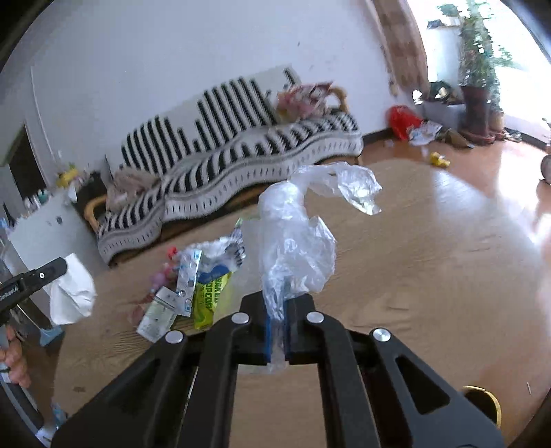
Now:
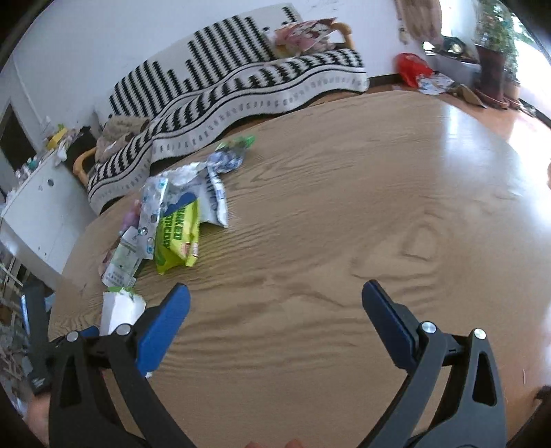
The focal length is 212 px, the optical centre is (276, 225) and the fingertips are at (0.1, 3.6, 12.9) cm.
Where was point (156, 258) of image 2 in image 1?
[194, 316]
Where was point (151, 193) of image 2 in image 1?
[187, 262]
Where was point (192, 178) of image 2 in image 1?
[222, 252]
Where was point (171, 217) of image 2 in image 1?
[210, 285]
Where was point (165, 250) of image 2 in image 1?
[206, 310]
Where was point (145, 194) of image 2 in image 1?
[182, 262]
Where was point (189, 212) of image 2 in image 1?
[224, 282]
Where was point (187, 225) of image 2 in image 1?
[224, 292]
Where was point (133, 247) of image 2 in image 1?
[169, 305]
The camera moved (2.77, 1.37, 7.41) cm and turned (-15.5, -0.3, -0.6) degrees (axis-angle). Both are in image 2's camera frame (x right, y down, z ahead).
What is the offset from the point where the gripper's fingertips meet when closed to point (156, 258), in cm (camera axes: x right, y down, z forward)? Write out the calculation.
Same point in image 1: (194, 316)
Lens distortion: too large to triangulate
Estimated depth ≈ 22.5 cm
Right of the camera ≈ -14.6 cm
Down from the camera ≈ 4.0 cm
Offset = (right, down, depth) − fingertips = (-14.6, 4.0, 22.5) − (0.1, 3.6, 12.9) = (-14.7, 0.4, 9.6) cm
Between the fingers? no
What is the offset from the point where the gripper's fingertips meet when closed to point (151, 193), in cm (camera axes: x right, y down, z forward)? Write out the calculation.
Same point in image 1: (187, 262)
Lens distortion: too large to triangulate
Estimated depth ≈ 25.2 cm
Right of the camera ≈ -17.3 cm
Down from the camera ≈ -4.5 cm
Offset = (right, down, depth) − fingertips = (-17.3, -4.5, 25.2) − (0.1, 3.6, 12.9) = (-17.4, -8.1, 12.3) cm
Between the fingers? no
